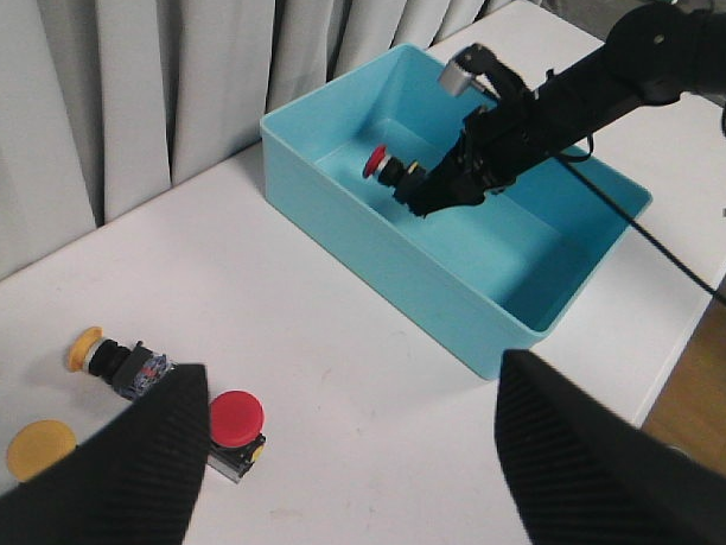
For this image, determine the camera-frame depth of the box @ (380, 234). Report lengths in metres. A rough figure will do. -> 0.50 metres
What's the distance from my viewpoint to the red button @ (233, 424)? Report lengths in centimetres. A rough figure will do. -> 39 centimetres
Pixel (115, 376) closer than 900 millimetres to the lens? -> Yes
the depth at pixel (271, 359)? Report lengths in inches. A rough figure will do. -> 20 inches
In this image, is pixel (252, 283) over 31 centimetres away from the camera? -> Yes
